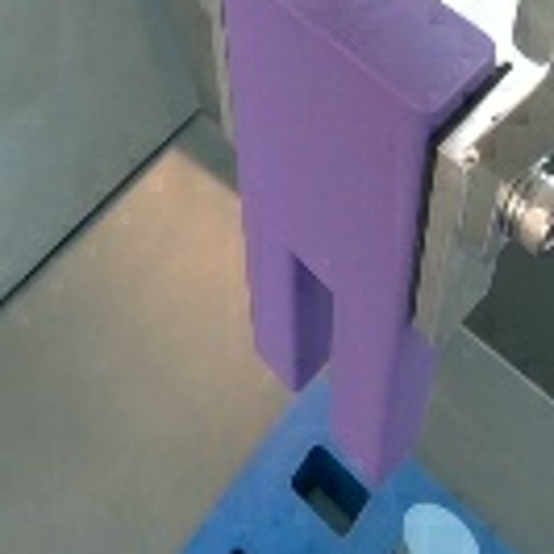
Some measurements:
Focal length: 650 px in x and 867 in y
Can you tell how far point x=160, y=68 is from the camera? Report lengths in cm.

59.8 cm.

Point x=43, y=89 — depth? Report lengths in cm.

54.8 cm.

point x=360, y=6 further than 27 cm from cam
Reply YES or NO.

NO.

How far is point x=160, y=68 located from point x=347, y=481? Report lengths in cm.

34.0 cm.

